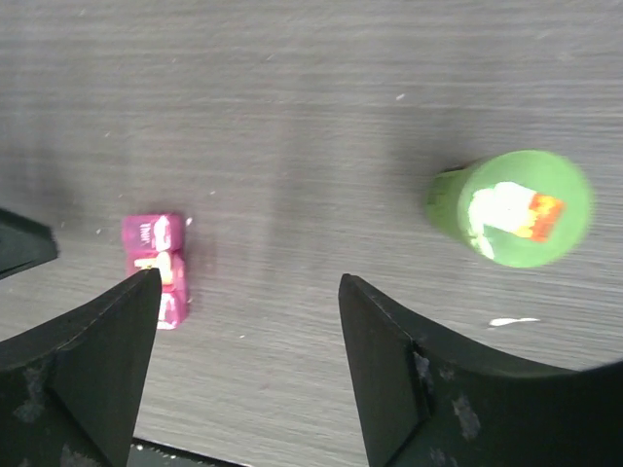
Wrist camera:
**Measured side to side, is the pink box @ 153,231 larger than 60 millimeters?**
No

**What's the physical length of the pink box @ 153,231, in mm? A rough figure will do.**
45 millimeters

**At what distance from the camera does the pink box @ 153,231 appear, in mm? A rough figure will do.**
306 millimeters

